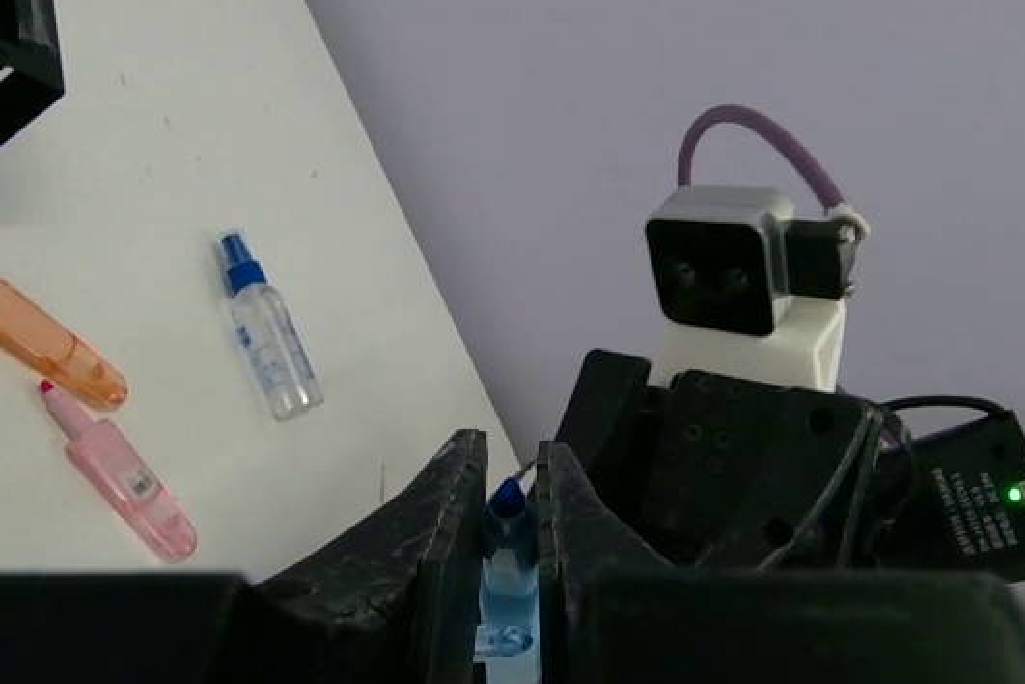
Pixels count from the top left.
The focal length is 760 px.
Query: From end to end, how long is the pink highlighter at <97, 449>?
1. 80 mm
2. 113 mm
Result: 2. 113 mm
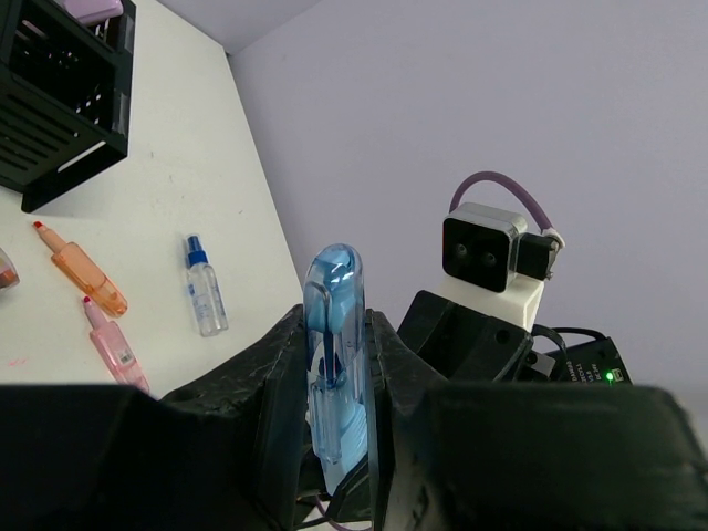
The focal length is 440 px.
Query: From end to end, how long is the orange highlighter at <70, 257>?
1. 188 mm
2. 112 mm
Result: 2. 112 mm
